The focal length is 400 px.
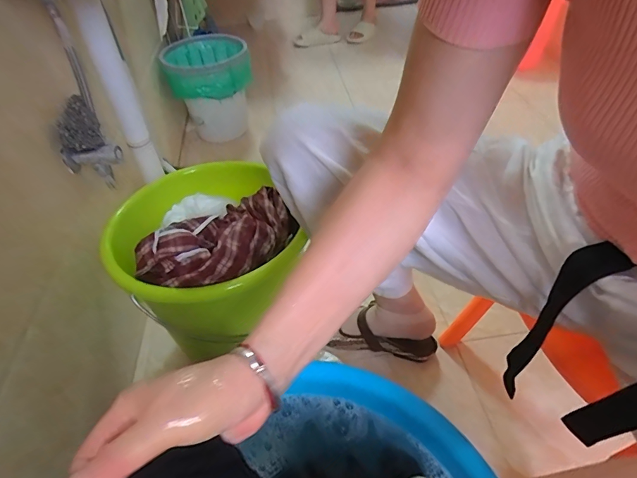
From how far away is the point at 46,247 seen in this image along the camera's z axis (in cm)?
55.4

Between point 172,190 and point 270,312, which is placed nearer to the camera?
point 270,312

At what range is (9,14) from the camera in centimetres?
52.3

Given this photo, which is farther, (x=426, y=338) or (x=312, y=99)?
(x=312, y=99)

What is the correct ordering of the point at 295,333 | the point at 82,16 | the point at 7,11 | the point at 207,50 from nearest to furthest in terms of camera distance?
the point at 295,333 < the point at 7,11 < the point at 82,16 < the point at 207,50

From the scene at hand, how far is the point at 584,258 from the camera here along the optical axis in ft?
1.155

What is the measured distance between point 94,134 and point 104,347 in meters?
0.346

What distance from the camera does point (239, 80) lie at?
3.999 feet

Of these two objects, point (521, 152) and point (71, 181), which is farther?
point (71, 181)

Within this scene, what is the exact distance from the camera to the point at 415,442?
0.516 meters

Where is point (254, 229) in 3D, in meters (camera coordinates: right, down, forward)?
(-0.089, -0.013, 0.554)

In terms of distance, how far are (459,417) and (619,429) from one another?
1.162 feet

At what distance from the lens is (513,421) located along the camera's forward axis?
663 millimetres

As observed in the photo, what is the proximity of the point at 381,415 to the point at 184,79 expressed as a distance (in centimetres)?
100.5

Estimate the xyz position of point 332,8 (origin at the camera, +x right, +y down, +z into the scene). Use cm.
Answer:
(6.9, -110.6, 190.4)

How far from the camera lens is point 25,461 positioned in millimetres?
455

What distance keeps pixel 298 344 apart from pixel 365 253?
0.087 meters

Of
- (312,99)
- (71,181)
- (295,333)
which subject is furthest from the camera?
(312,99)

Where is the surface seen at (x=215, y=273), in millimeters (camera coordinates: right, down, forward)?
(-130, 44, 502)

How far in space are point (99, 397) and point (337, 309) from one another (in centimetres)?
52.2

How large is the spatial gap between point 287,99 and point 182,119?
0.482 meters

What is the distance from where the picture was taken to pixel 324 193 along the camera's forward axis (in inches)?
17.59

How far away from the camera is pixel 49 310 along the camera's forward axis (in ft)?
1.748
